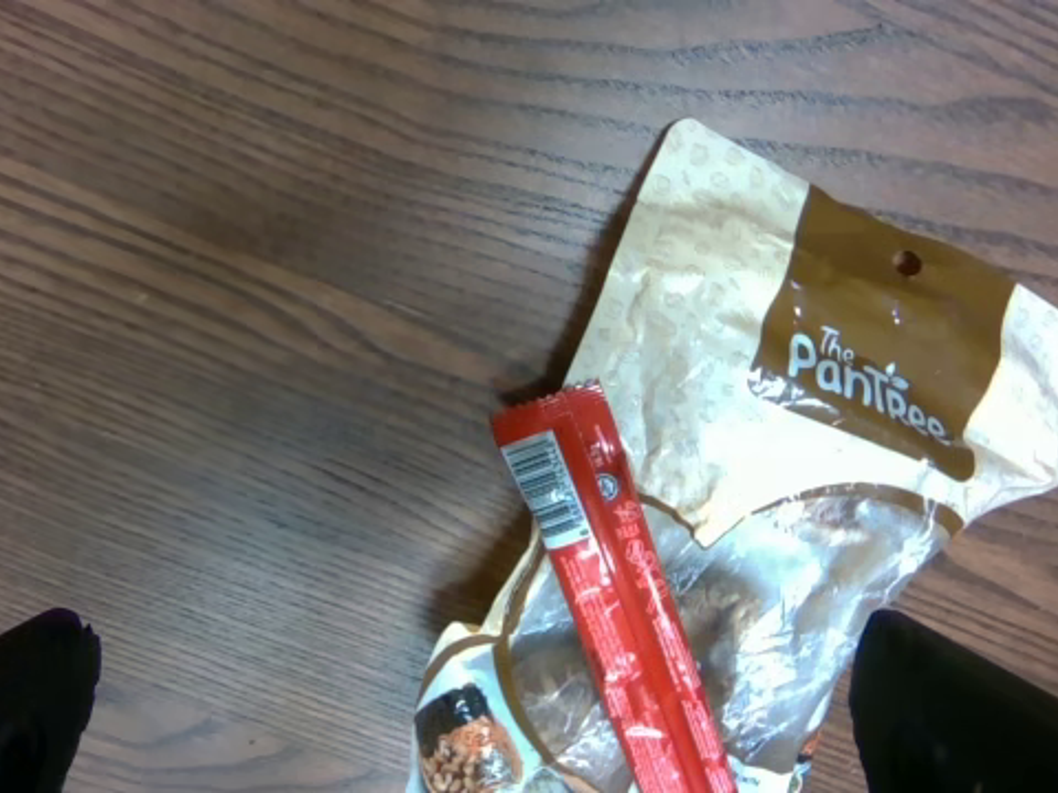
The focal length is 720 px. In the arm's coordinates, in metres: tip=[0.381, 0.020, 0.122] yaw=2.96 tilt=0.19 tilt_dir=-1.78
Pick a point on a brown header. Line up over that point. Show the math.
Brown header: at (882, 327)
Going straight down, the gripper lands at: (456, 400)
Error right in the picture ≈ 0.115 m
Error up in the picture ≈ 0.026 m
Picture right, in the arm's axes = (cos(yaw), sin(yaw)) = (cos(2.96), sin(2.96)) = (-0.984, 0.181)
Picture up, in the arm's axes = (-sin(yaw), cos(yaw)) = (-0.181, -0.984)
Move = error right · picture right + error up · picture up = 0.115 · (-0.984, 0.181) + 0.026 · (-0.181, -0.984) = (-0.118, -0.005) m
Goal = tip + move = (0.381, 0.020) + (-0.118, -0.005) = (0.263, 0.015) m
Distance to move = √((-0.118)² + (-0.005)²) = 0.118 m
Lined up to begin with (within 0.02 m)? 0.118 ≥ 0.02, so no
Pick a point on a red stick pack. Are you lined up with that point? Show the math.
Red stick pack: at (558, 439)
Going straight down, the gripper lands at: (456, 400)
Error right in the picture ≈ 0.029 m
Error up in the picture ≈ -0.006 m
Picture right, in the arm's axes = (cos(yaw), sin(yaw)) = (cos(2.96), sin(2.96)) = (-0.984, 0.181)
Picture up, in the arm's axes = (-sin(yaw), cos(yaw)) = (-0.181, -0.984)
Move = error right · picture right + error up · picture up = 0.029 · (-0.984, 0.181) + (-0.006) · (-0.181, -0.984) = (-0.027, 0.011) m
Goal = tip + move = (0.381, 0.020) + (-0.027, 0.011) = (0.354, 0.031) m
Distance to move = √((-0.027)² + 0.011²) = 0.029 m
Lined up (within 0.02 m)? 0.029 ≥ 0.02, so no
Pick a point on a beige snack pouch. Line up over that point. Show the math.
Beige snack pouch: at (851, 386)
Going straight down, the gripper lands at: (456, 400)
Error right in the picture ≈ 0.106 m
Error up in the picture ≈ 0.011 m
Picture right, in the arm's axes = (cos(yaw), sin(yaw)) = (cos(2.96), sin(2.96)) = (-0.984, 0.181)
Picture up, in the arm's axes = (-sin(yaw), cos(yaw)) = (-0.181, -0.984)
Move = error right · picture right + error up · picture up = 0.106 · (-0.984, 0.181) + 0.011 · (-0.181, -0.984) = (-0.106, 0.008) m
Goal = tip + move = (0.381, 0.020) + (-0.106, 0.008) = (0.275, 0.028) m
Distance to move = √((-0.106)² + 0.008²) = 0.106 m
Lined up to begin with (within 0.02 m)? 0.106 ≥ 0.02, so no
